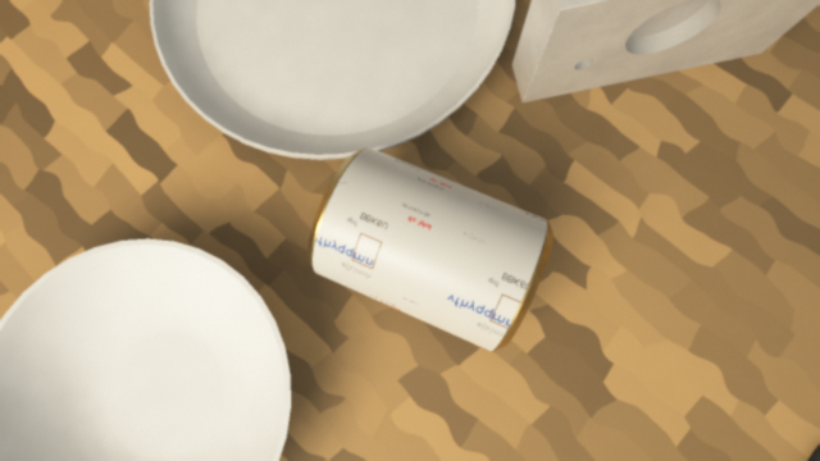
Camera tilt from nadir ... 12 deg
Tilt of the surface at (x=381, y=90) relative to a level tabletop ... 0 deg
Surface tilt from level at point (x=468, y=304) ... 37 deg
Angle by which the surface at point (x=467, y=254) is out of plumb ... 87 deg
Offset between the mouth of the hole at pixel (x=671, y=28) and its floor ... 1.1 cm
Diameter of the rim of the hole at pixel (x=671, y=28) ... 4.7 cm
